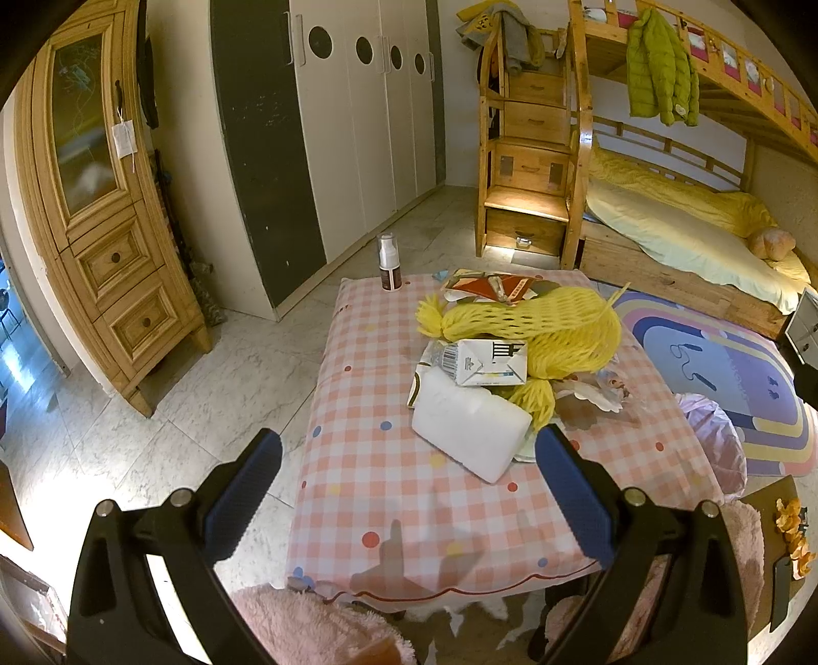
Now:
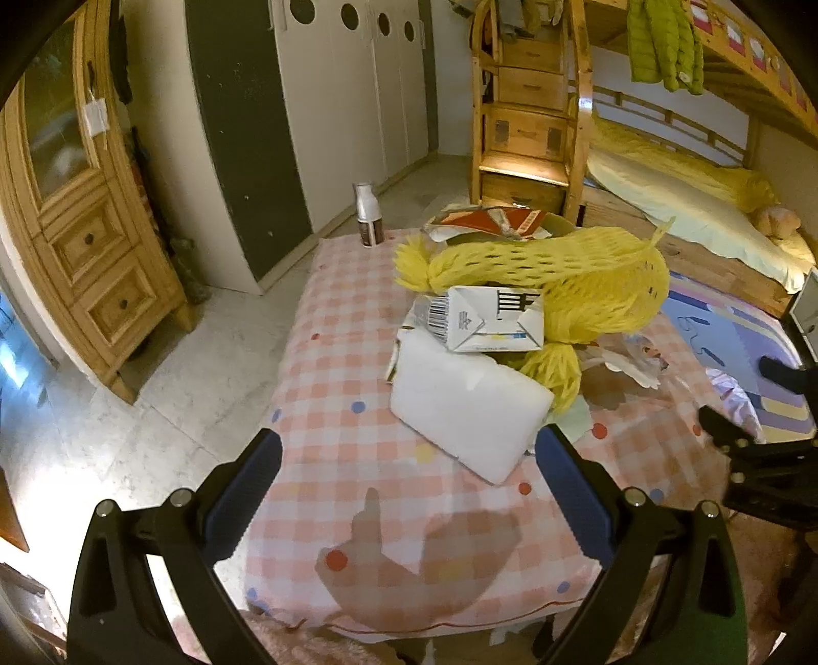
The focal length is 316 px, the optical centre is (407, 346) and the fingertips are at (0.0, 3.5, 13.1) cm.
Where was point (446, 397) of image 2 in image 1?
[454, 419]
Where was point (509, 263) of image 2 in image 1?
[502, 322]
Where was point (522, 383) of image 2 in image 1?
[510, 409]
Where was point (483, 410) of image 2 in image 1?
[481, 428]
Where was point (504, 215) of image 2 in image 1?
[500, 283]
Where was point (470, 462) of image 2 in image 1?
[471, 467]
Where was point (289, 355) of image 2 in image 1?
[324, 383]
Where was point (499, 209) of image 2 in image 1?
[497, 278]
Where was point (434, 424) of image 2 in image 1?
[445, 439]
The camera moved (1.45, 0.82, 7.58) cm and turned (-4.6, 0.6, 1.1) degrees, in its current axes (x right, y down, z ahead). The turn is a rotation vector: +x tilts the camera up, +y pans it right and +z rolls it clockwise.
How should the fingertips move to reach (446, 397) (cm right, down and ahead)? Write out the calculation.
Match in image 1: (454, 419)
Lens distortion: small
Without the rotation = (454, 419) rotated by (4.6, -0.6, -1.1) degrees = (451, 392)
Parallax in x = 451 - 446 = 5 px, too small to triangulate
Depth ~ 19.3 cm
Right of the camera = (x - centre x) * depth / focal length = (446 - 407) * 19.3 / 316 = 2.4 cm
Down from the camera = (y - centre y) * depth / focal length = (397 - 346) * 19.3 / 316 = 3.1 cm
From the fingertips = (right, down, depth) - fingertips = (2.4, 3.1, 19.3) - (0.0, 3.5, 13.1) = (2.4, -0.4, 6.2) cm
Would closing now pinch that exact spot? no
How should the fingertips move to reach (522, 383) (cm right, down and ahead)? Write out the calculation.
Match in image 1: (510, 409)
Lens distortion: small
Without the rotation = (510, 409) rotated by (4.6, -0.6, -1.1) degrees = (506, 381)
Parallax in x = 506 - 522 = -16 px
Pixels from centre = 506 - 407 = 99 px
Depth = (focal length * move right - pixels from centre * move ahead) / parallax = (316 * 1.45 - 99 * 7.58) / (-16) = (458.2 - 750.42) / (-16) = -292.22 / (-16) = 18.3 cm
Right of the camera ~ 7.0 cm
Down from the camera ~ 2.3 cm
From the fingertips = (right, down, depth) - fingertips = (7.0, 2.3, 18.3) - (0.0, 3.5, 13.1) = (7.0, -1.2, 5.2) cm
Would closing now pinch that exact spot? no
